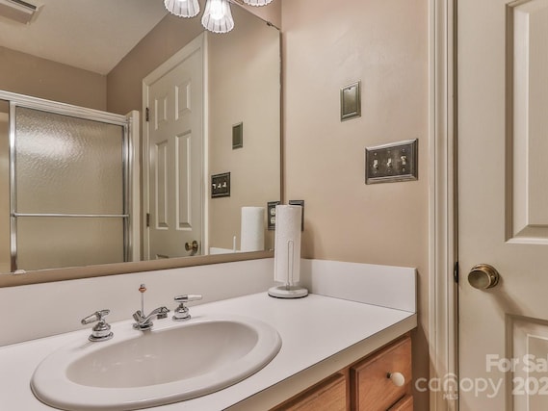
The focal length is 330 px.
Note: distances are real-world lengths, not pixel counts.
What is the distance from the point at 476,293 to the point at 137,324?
2.92 feet

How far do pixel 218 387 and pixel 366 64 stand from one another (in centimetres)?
103

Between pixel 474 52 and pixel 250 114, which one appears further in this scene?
pixel 250 114

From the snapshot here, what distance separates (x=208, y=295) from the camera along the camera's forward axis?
1.12 metres

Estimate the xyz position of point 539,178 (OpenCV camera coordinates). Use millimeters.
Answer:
(639, -65, 792)

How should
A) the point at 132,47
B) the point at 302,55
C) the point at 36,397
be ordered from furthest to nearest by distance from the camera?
the point at 302,55, the point at 132,47, the point at 36,397

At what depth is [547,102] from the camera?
0.78 m

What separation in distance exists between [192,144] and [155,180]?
191mm

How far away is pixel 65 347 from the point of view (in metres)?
0.72

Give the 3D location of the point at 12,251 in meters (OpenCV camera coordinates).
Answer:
(-0.62, 0.11, 0.80)

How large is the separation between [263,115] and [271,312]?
777 mm

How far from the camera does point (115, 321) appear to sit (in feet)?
3.00

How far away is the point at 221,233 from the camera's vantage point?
1.23 m

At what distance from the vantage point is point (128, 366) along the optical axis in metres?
0.78

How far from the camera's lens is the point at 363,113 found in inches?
43.7

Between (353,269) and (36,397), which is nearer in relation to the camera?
(36,397)

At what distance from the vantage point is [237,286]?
121cm

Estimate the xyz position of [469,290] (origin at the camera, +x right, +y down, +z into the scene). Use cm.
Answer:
(53, 23, 89)

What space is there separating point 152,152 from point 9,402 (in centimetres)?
70

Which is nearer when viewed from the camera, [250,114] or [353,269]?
[353,269]

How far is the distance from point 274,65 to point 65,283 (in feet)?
3.56

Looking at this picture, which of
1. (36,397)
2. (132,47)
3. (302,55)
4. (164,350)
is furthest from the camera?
(302,55)

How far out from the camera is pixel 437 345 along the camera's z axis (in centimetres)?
94
